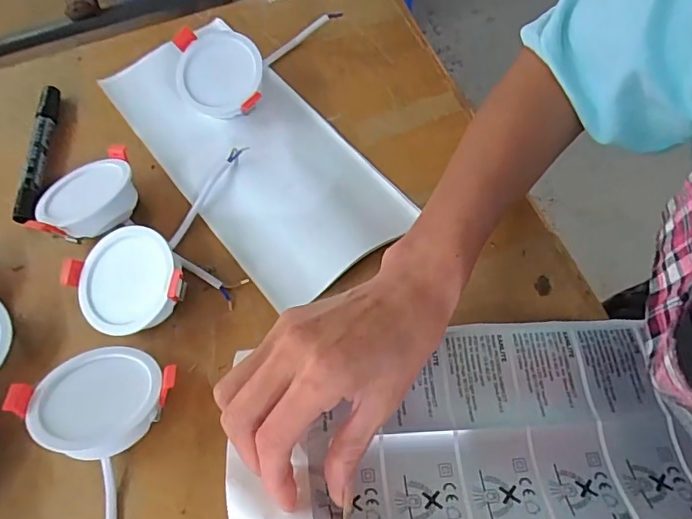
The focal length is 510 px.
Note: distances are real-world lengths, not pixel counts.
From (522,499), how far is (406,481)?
0.202ft

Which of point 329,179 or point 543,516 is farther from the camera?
point 329,179

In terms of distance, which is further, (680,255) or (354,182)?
(354,182)

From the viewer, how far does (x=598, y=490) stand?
268mm

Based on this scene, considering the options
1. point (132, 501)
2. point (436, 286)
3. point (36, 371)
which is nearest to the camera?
point (436, 286)

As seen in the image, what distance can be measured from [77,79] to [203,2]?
1.428 meters

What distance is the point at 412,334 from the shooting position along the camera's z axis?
0.249m

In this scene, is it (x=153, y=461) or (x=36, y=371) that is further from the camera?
(x=36, y=371)

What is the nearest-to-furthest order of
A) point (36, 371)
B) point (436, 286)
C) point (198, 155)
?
point (436, 286) → point (36, 371) → point (198, 155)

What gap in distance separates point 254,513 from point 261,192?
0.230 metres

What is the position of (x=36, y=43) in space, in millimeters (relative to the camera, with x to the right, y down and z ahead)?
(-923, -645, 1562)

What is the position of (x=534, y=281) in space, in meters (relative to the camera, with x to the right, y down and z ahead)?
(0.129, 0.015, 0.345)

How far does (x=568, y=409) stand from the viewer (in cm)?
29.4

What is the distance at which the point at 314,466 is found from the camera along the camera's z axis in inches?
10.71

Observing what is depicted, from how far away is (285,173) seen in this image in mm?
403

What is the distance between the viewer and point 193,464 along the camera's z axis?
0.306 m

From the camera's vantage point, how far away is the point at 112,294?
13.35 inches

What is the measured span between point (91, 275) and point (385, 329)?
0.720 feet

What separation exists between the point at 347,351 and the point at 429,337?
0.049 meters

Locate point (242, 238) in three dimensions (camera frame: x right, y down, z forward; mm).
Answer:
(-76, -15, 379)

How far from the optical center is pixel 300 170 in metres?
0.402

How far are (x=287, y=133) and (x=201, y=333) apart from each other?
181mm

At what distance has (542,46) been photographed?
0.330 metres
